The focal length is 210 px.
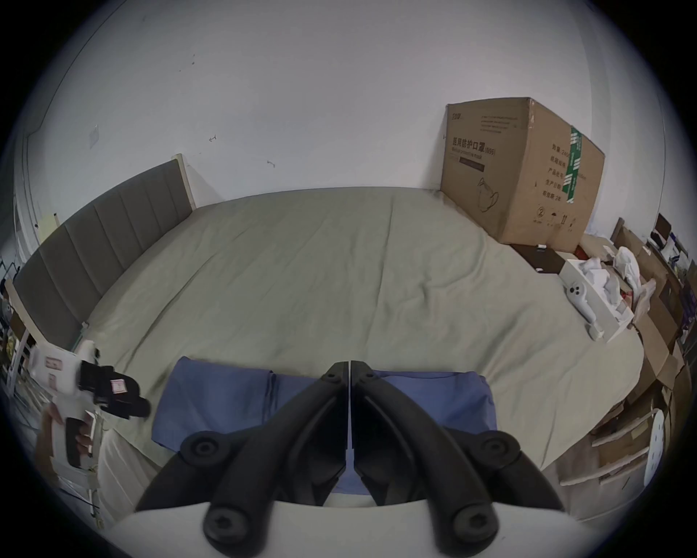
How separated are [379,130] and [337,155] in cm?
25.0

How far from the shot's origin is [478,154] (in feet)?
1.98

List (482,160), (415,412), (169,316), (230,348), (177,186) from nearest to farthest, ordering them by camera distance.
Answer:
(415,412) < (230,348) < (169,316) < (482,160) < (177,186)

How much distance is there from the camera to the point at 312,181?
1.01 m

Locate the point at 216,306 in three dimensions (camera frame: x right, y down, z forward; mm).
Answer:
(-277, 56, 376)

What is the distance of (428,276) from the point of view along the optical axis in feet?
1.41

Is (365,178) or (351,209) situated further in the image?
(365,178)

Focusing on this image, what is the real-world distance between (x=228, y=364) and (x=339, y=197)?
2.598ft

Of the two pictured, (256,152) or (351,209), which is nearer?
(351,209)

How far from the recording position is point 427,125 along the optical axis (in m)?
0.81

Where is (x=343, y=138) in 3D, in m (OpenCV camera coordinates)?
(-0.025, -0.698, 0.872)

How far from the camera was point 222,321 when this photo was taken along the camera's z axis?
1.131 feet

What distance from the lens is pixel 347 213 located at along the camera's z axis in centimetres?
71.7

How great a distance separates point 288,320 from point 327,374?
0.27 m

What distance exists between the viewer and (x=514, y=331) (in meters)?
0.30

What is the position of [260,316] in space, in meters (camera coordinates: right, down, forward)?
(-0.163, 0.068, 0.357)

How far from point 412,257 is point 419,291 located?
0.406 ft

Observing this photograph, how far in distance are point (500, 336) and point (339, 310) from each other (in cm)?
30.1

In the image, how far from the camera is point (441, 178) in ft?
3.22

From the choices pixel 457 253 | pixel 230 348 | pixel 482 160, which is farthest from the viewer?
pixel 482 160

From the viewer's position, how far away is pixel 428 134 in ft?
2.76

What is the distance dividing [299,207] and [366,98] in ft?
2.11

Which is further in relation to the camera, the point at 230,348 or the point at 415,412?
the point at 230,348
